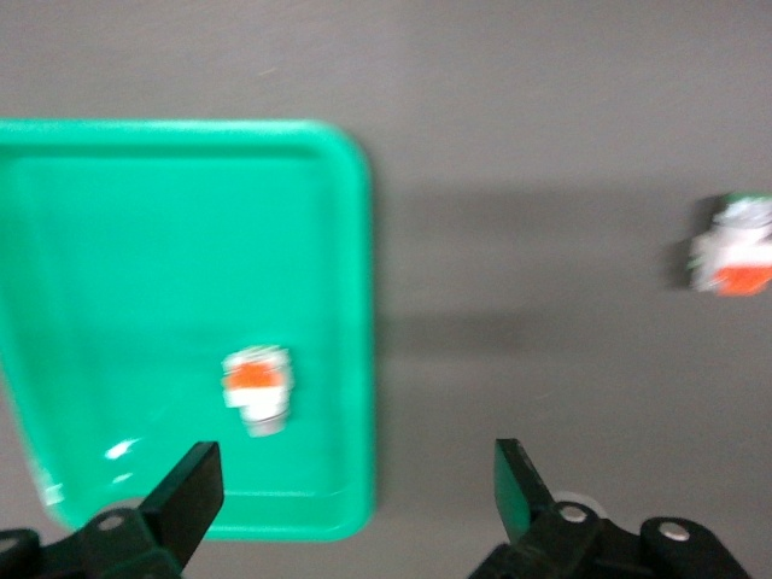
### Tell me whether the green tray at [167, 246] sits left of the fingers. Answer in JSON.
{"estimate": true}

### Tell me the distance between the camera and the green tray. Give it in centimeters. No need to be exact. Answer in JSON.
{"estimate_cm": 33}

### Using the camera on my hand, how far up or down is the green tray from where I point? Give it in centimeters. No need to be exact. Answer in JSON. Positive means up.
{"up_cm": 8}

